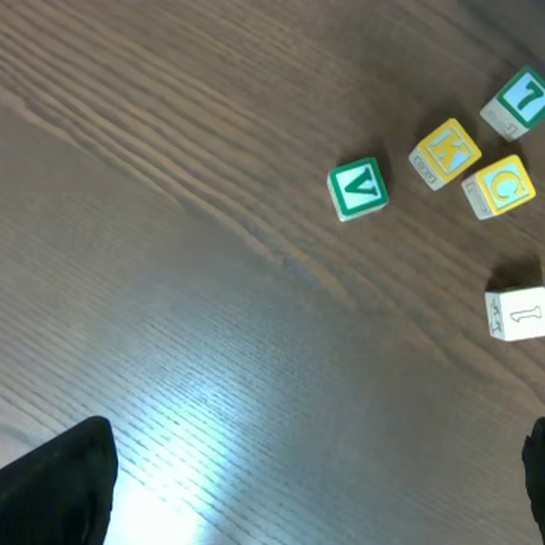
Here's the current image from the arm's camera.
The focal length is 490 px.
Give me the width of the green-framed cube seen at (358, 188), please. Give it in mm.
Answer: 33 mm.
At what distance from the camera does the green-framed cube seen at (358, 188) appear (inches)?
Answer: 11.9 in.
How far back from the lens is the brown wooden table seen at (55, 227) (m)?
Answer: 0.331 m.
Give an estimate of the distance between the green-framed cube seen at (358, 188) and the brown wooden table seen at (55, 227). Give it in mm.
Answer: 205 mm.
